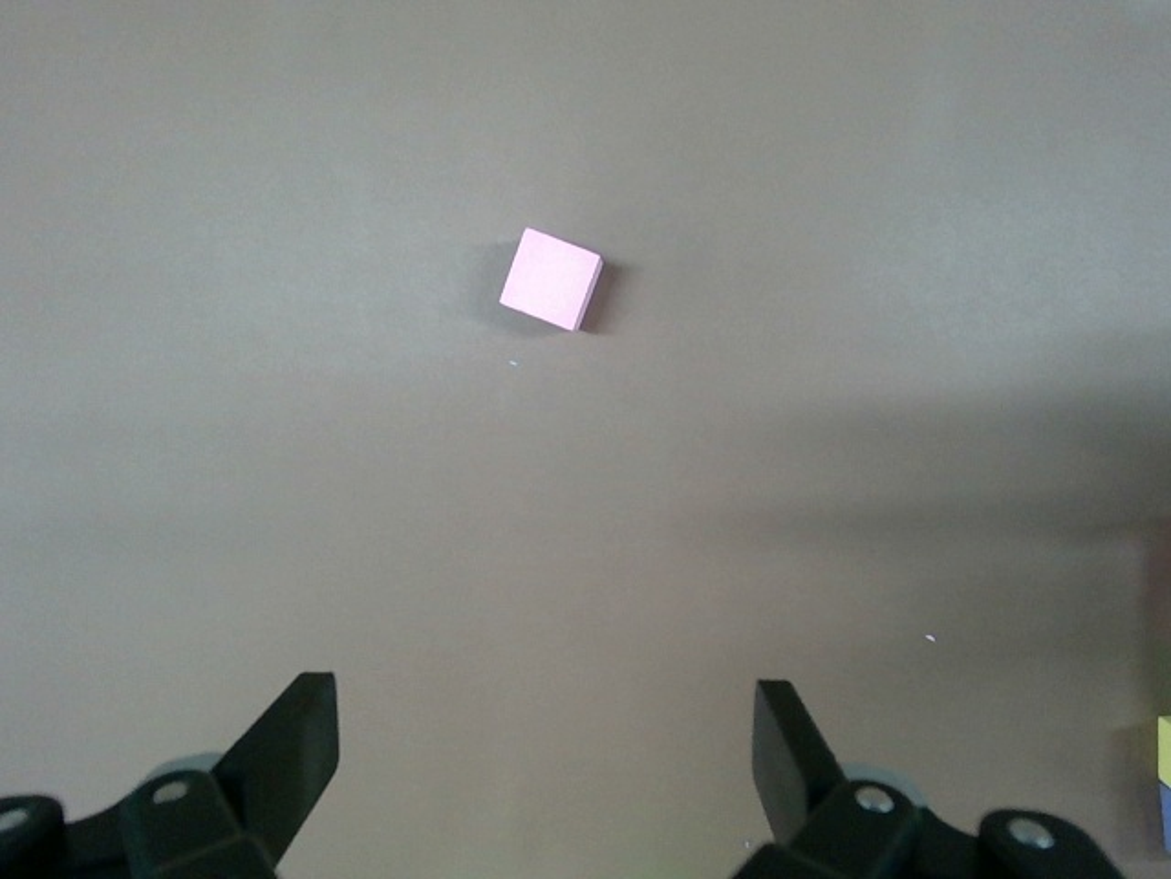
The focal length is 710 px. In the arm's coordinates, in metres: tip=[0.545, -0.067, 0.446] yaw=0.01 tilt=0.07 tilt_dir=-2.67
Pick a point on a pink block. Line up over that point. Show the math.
Pink block: pixel (555, 273)
Where the gripper would land: (612, 456)
Gap right in the picture ≈ -0.039 m
Gap up in the picture ≈ 0.147 m
Picture right, in the arm's axes = (cos(yaw), sin(yaw)) = (cos(0.01), sin(0.01)) = (1.000, 0.010)
Picture up, in the arm's axes = (-sin(yaw), cos(yaw)) = (-0.010, 1.000)
Move = gap right · picture right + gap up · picture up = -0.039 · (1.000, 0.010) + 0.147 · (-0.010, 1.000) = (-0.040, 0.147) m
New position = tip + move = (0.545, -0.067) + (-0.040, 0.147) = (0.505, 0.080) m
Distance to move = √((-0.040)² + 0.147²) = 0.152 m
Already lined up (within 0.02 m)? 0.152 ≥ 0.02, so no
